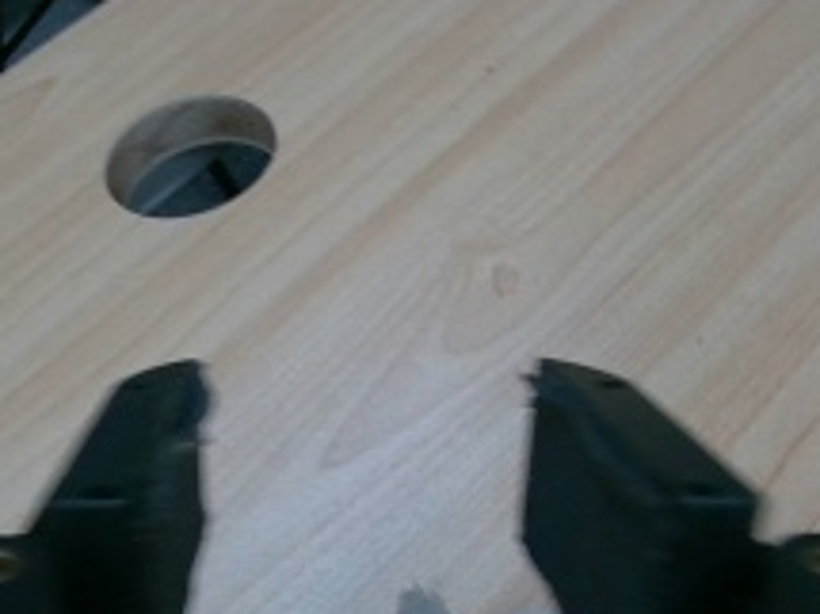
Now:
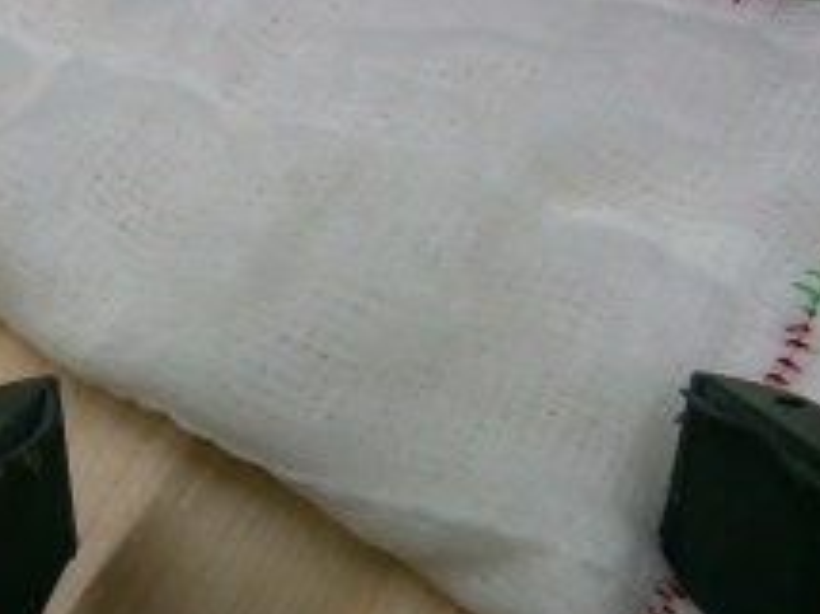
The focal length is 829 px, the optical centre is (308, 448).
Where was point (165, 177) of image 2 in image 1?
out of view
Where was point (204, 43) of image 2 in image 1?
out of view
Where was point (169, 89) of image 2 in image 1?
out of view
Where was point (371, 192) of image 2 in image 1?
out of view
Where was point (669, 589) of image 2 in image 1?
moved
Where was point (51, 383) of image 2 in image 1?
on the gripper
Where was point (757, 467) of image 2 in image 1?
on the gripper
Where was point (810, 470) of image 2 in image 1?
on the gripper
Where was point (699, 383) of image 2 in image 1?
on the gripper
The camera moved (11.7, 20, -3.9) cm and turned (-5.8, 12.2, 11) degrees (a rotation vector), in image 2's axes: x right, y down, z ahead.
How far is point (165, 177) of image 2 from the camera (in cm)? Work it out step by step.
Match in image 1: out of view, so can't triangulate
Depth by eye ≈ 10.4 cm
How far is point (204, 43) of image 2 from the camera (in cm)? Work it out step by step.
Match in image 1: out of view, so can't triangulate
Depth by eye ≈ 11.3 cm
